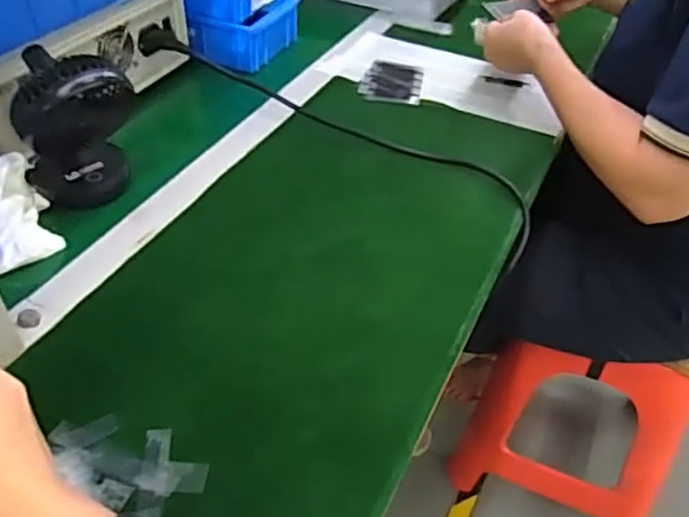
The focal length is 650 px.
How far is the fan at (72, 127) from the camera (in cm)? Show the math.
Endpoints: (74, 54), (74, 209)
True size ≈ 13.7 cm
Size in pixels = 209 - 54 = 155 px
Distance from the camera = focal length * true size / size in pixels = 650 * 13.7 / 155 = 57.5 cm
